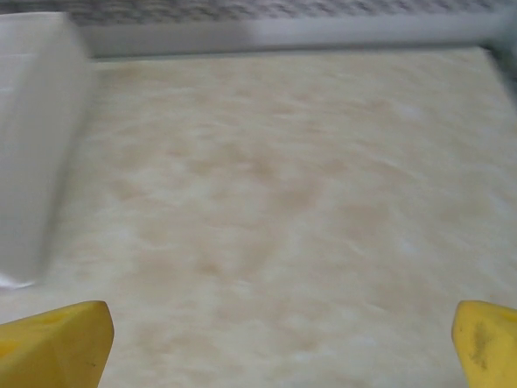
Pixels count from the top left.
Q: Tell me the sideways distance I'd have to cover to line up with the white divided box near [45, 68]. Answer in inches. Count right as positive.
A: -10.6
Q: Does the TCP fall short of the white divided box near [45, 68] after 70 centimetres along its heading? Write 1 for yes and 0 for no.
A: 0
